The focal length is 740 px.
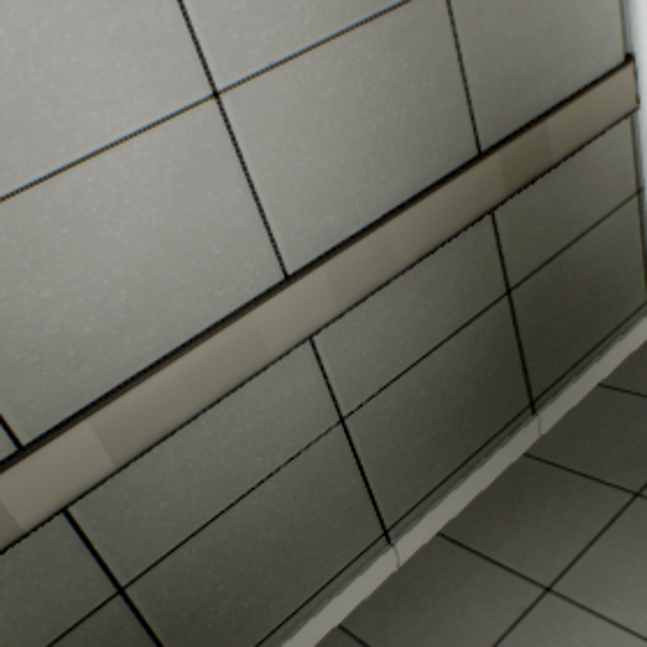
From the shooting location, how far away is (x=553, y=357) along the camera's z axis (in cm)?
288

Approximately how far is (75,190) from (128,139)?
17cm

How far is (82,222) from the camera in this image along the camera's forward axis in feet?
5.58

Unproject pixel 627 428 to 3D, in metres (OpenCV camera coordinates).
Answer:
(1.15, 0.41, 2.77)

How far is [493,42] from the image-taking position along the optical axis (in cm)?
240

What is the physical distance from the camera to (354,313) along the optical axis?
223 centimetres

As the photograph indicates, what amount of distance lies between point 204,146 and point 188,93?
4.7 inches

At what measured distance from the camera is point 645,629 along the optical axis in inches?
78.4

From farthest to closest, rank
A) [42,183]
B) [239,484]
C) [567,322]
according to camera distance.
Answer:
[567,322], [239,484], [42,183]

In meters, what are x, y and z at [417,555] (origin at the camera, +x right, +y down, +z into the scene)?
(0.33, 0.83, 2.53)

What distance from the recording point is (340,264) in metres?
2.10

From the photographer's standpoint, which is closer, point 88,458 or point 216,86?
point 88,458

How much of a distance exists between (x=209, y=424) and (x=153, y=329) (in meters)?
0.31

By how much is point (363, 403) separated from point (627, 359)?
1.45 metres

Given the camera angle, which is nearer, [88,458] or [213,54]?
[88,458]

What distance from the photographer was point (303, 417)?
7.11ft

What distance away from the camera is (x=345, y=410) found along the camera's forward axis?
2263 mm

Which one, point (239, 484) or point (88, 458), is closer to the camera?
point (88, 458)

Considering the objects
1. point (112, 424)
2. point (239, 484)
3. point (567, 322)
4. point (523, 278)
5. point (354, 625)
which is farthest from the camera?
point (567, 322)

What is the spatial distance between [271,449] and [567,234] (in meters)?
1.42

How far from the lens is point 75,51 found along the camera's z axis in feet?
5.41

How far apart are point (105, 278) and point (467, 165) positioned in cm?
118

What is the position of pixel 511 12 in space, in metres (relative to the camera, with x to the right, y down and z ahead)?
(0.58, -0.92, 2.43)
